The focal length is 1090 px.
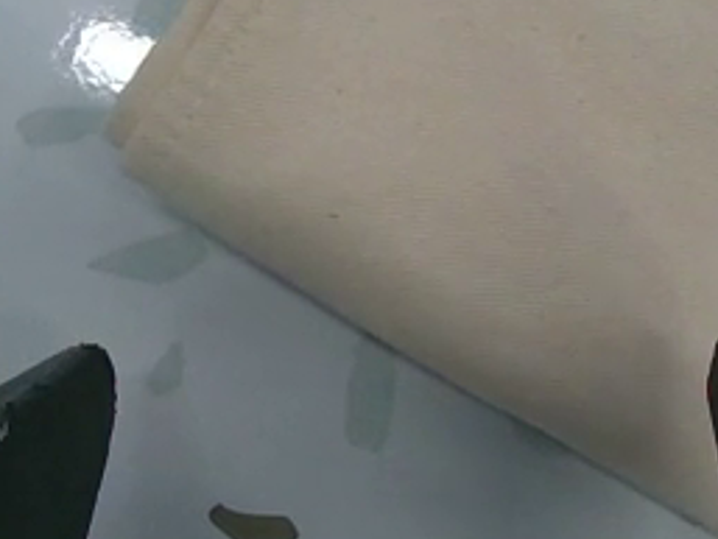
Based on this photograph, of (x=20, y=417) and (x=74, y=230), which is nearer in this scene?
(x=20, y=417)

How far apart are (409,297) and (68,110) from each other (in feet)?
0.21

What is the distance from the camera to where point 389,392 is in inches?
7.06

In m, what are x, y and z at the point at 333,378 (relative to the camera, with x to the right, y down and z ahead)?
(-0.004, 0.017, 0.179)

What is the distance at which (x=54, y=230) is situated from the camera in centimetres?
17.9

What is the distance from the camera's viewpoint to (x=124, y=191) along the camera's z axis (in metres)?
0.18

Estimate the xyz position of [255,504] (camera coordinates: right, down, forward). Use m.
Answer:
(-0.016, 0.037, 0.179)

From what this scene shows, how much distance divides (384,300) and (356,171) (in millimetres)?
22

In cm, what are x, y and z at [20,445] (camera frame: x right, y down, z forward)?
(-3.6, 1.9, 12.2)

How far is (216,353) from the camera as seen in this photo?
0.18 m

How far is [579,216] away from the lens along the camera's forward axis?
0.18m

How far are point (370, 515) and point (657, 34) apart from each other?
0.306ft

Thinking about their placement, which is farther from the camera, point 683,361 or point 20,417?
point 683,361

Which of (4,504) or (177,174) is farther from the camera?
(177,174)

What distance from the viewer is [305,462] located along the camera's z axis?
17.9 centimetres

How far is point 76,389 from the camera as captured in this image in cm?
14.0

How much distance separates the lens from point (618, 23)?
0.18 meters

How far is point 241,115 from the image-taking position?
18.0 cm

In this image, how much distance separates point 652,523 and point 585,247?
4.7 cm

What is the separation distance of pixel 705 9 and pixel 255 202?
84mm

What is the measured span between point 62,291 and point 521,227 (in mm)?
74
